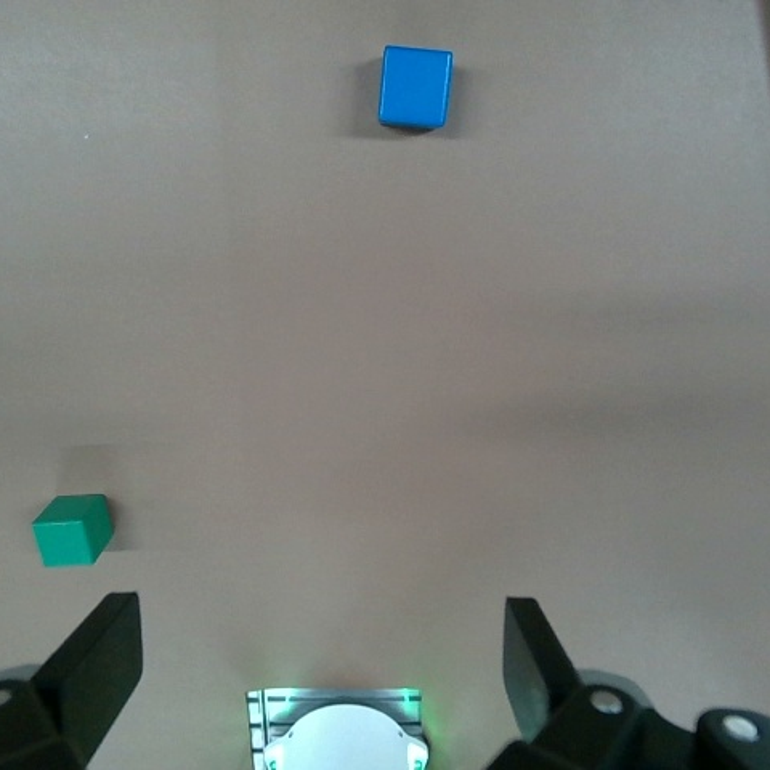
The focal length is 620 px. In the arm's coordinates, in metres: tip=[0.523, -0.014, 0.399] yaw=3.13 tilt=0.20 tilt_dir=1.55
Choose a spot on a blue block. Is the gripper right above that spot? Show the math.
Blue block: at (417, 72)
Going straight down, the gripper lands at: (353, 312)
Offset right in the picture: about 0.049 m
Offset up in the picture: about 0.184 m
Picture right, in the arm's axes = (cos(yaw), sin(yaw)) = (cos(3.13), sin(3.13)) = (-1.000, 0.012)
Picture up, in the arm's axes = (-sin(yaw), cos(yaw)) = (-0.012, -1.000)
Move = offset right * picture right + offset up * picture up = 0.049 * (-1.000, 0.012) + 0.184 * (-0.012, -1.000) = (-0.051, -0.183) m
New position = tip + move = (0.523, -0.014) + (-0.051, -0.183) = (0.472, -0.197) m
Length of the move = sqrt((-0.051)^2 + (-0.183)^2) = 0.190 m
Lined up (within 0.02 m)? 0.190 >= 0.02, so no
